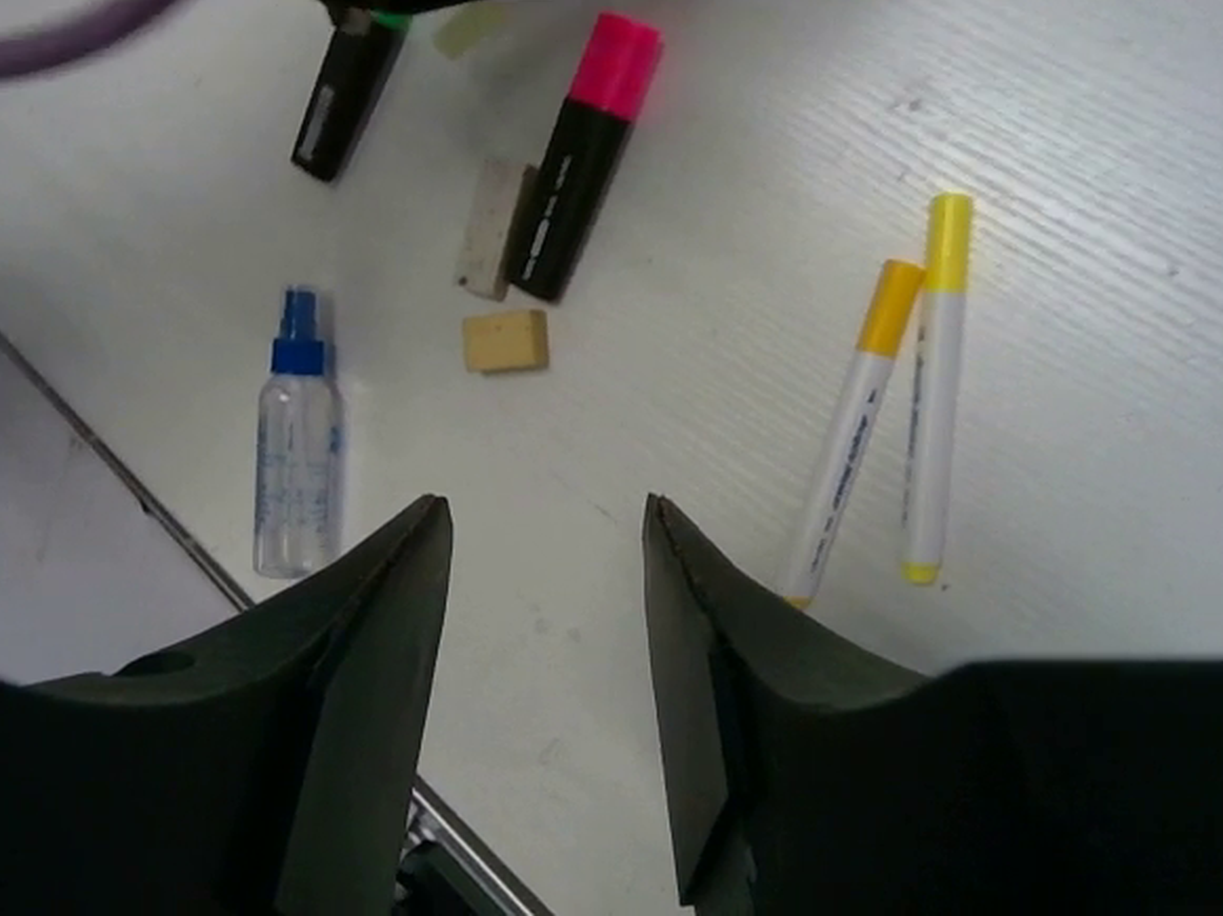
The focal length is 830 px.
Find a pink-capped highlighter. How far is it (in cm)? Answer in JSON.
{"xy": [615, 72], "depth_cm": 29.4}
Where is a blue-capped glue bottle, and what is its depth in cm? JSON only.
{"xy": [297, 401], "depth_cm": 36.2}
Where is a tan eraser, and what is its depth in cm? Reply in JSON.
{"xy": [504, 342], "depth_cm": 32.4}
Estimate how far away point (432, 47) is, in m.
0.347
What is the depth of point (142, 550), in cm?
44.5
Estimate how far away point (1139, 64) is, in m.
0.235
